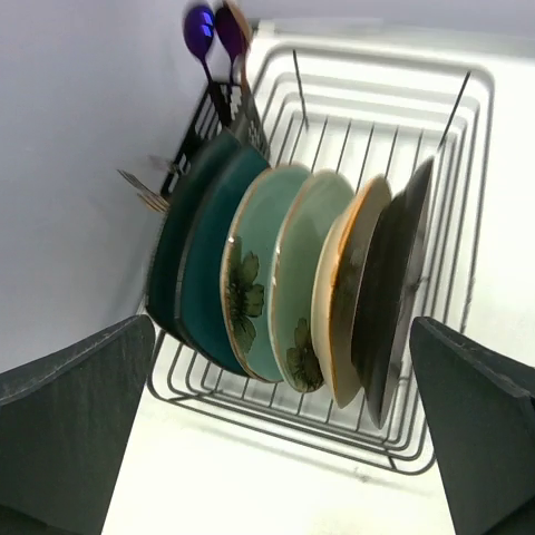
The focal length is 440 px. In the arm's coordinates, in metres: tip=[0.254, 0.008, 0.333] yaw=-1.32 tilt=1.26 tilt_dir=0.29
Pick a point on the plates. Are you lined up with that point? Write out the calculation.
Plates: at (280, 279)
Going straight down, the gripper lands at: (331, 404)
Error right in the image ≈ -0.026 m
Error up in the image ≈ 0.070 m
Image right, in the arm's axes = (cos(yaw), sin(yaw)) = (cos(-1.32), sin(-1.32)) = (0.248, -0.969)
Image up, in the arm's axes = (-sin(yaw), cos(yaw)) = (0.969, 0.248)
Move = error right · image right + error up · image up = -0.026 · (0.248, -0.969) + 0.070 · (0.969, 0.248) = (0.061, 0.043) m
Goal = tip + move = (0.254, 0.008) + (0.061, 0.043) = (0.315, 0.051) m
Length of the move = √(0.061² + 0.043²) = 0.075 m
Lined up (within 0.02 m)? 0.075 ≥ 0.02, so no
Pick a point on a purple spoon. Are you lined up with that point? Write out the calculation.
Purple spoon: at (200, 28)
Going straight down, the gripper lands at: (331, 404)
Error right in the image ≈ -0.118 m
Error up in the image ≈ 0.354 m
Image right, in the arm's axes = (cos(yaw), sin(yaw)) = (cos(-1.32), sin(-1.32)) = (0.248, -0.969)
Image up, in the arm's axes = (-sin(yaw), cos(yaw)) = (0.969, 0.248)
Move = error right · image right + error up · image up = -0.118 · (0.248, -0.969) + 0.354 · (0.969, 0.248) = (0.314, 0.202) m
Goal = tip + move = (0.254, 0.008) + (0.314, 0.202) = (0.568, 0.210) m
Length of the move = √(0.314² + 0.202²) = 0.373 m
Lined up (within 0.02 m)? 0.373 ≥ 0.02, so no
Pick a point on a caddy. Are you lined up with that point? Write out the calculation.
Caddy: at (213, 117)
Going straight down, the gripper lands at: (331, 404)
Error right in the image ≈ -0.122 m
Error up in the image ≈ 0.304 m
Image right, in the arm's axes = (cos(yaw), sin(yaw)) = (cos(-1.32), sin(-1.32)) = (0.248, -0.969)
Image up, in the arm's axes = (-sin(yaw), cos(yaw)) = (0.969, 0.248)
Move = error right · image right + error up · image up = -0.122 · (0.248, -0.969) + 0.304 · (0.969, 0.248) = (0.264, 0.194) m
Goal = tip + move = (0.254, 0.008) + (0.264, 0.194) = (0.518, 0.202) m
Length of the move = √(0.264² + 0.194²) = 0.328 m
Lined up (within 0.02 m)? 0.328 ≥ 0.02, so no
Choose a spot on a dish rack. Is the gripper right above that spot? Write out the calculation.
Dish rack: at (453, 223)
Going straight down, the gripper lands at: (331, 404)
Error right in the image ≈ 0.146 m
Error up in the image ≈ 0.205 m
Image right, in the arm's axes = (cos(yaw), sin(yaw)) = (cos(-1.32), sin(-1.32)) = (0.248, -0.969)
Image up, in the arm's axes = (-sin(yaw), cos(yaw)) = (0.969, 0.248)
Move = error right · image right + error up · image up = 0.146 · (0.248, -0.969) + 0.205 · (0.969, 0.248) = (0.235, -0.091) m
Goal = tip + move = (0.254, 0.008) + (0.235, -0.091) = (0.489, -0.083) m
Length of the move = √(0.235² + (-0.091)²) = 0.252 m
Lined up (within 0.02 m)? 0.252 ≥ 0.02, so no
